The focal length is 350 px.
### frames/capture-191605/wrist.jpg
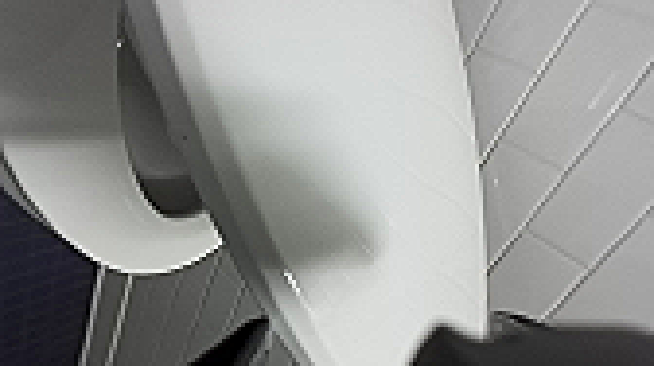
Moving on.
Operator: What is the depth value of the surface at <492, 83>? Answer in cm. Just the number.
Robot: 38.3
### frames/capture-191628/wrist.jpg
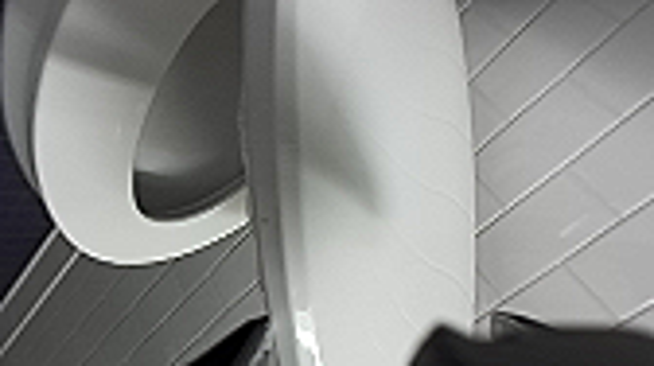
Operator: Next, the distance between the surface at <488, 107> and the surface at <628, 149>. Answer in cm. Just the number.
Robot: 14.5
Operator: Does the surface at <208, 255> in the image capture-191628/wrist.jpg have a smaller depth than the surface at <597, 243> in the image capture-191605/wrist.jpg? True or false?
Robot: false
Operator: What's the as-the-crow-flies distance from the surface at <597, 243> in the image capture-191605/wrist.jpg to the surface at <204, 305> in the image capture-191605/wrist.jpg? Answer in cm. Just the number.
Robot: 62.5
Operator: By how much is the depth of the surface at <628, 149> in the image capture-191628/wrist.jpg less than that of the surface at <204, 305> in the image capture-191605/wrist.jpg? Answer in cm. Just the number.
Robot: 31.4
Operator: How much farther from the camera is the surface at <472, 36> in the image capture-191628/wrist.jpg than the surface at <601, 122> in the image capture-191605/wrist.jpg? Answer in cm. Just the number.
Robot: 8.9
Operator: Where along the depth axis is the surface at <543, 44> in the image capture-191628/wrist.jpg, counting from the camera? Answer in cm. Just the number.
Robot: 39.3
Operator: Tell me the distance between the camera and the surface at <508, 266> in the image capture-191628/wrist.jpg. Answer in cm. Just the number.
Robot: 41.0
